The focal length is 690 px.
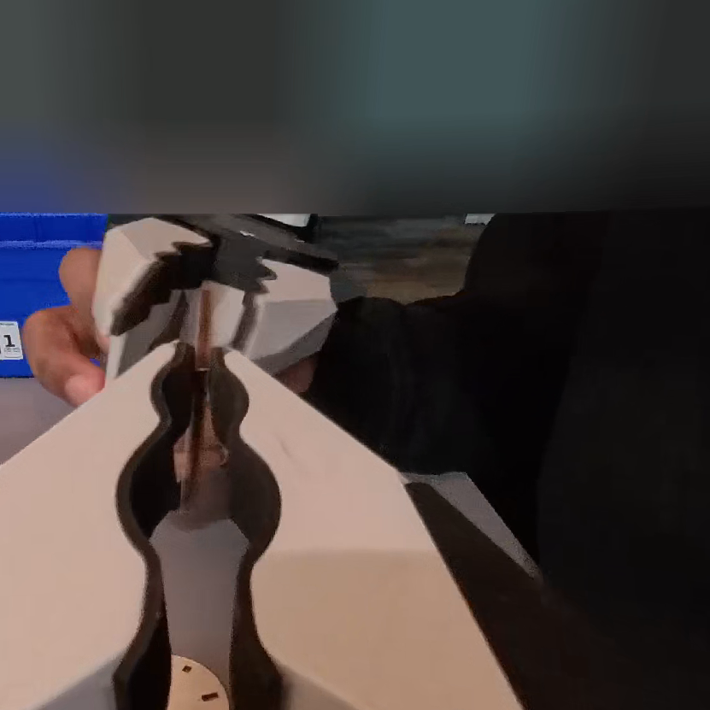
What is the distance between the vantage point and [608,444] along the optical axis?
0.28 metres

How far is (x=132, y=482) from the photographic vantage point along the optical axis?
0.09m

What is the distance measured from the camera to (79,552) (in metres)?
0.08

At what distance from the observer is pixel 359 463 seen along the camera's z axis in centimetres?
10.0

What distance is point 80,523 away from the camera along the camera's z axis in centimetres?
8.1

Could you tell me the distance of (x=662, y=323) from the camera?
0.27m

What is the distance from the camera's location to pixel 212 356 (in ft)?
0.42

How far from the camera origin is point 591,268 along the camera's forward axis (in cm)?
36.6
